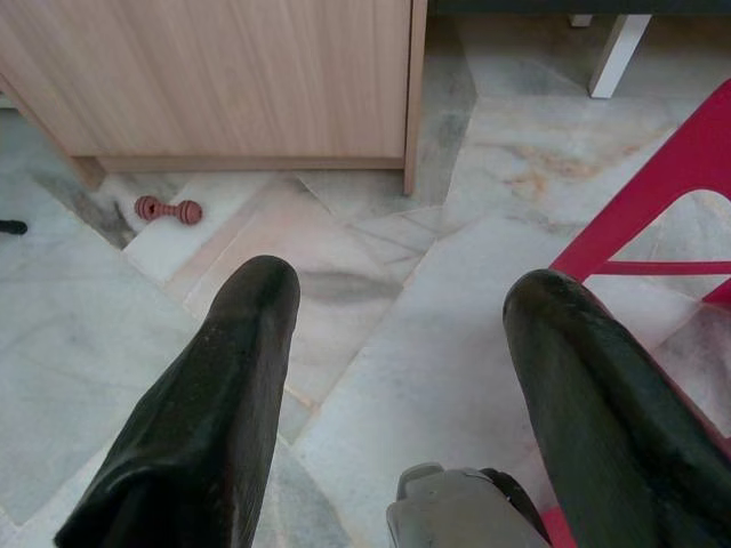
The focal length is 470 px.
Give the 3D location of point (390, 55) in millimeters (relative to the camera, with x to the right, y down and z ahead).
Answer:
(27, -274, 588)

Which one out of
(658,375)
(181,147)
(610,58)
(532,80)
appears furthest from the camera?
(532,80)

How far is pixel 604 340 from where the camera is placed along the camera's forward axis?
0.231 ft

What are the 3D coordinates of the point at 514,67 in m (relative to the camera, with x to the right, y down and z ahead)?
(0.313, -0.436, 0.990)

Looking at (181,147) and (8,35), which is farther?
(181,147)

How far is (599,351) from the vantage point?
6.9 centimetres

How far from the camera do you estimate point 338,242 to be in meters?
0.78

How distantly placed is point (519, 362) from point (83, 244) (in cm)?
86.9

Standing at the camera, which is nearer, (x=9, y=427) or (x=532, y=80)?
(x=9, y=427)

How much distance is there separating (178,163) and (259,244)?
0.676 ft

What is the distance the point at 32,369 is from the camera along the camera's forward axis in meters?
0.68

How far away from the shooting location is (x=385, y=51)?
58.5 centimetres

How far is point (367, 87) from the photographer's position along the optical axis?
632 mm

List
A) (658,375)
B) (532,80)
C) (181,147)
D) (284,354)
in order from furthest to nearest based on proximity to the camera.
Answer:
(532,80), (181,147), (284,354), (658,375)

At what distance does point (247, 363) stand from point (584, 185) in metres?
0.87

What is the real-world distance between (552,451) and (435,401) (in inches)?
22.55

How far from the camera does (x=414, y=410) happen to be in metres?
0.63

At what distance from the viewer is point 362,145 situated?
724 mm

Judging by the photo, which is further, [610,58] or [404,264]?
[610,58]

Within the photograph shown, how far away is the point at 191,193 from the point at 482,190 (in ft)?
1.72

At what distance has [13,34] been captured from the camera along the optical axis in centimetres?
58.8

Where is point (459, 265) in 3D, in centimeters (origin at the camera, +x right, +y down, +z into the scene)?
(14.6, -0.9, 74.6)

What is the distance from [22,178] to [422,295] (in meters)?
0.79
